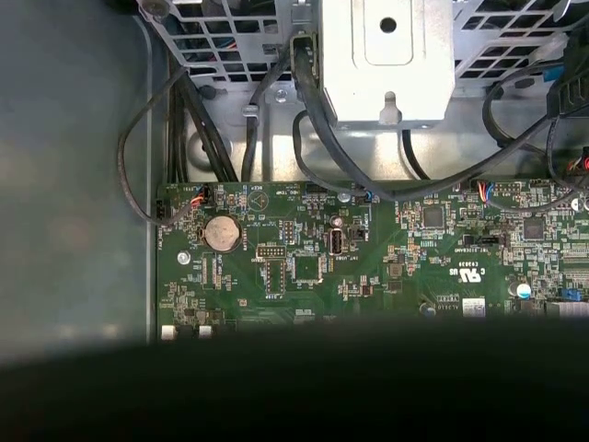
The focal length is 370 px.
Which sits further from the lens, the surface at (254,38) or the surface at (79,121)?
the surface at (254,38)
Which sits further from the lens, the surface at (46,273) or the surface at (142,214)?
the surface at (142,214)
Find the depth of the surface at (513,125). In centimetres, please.
22.7 centimeters
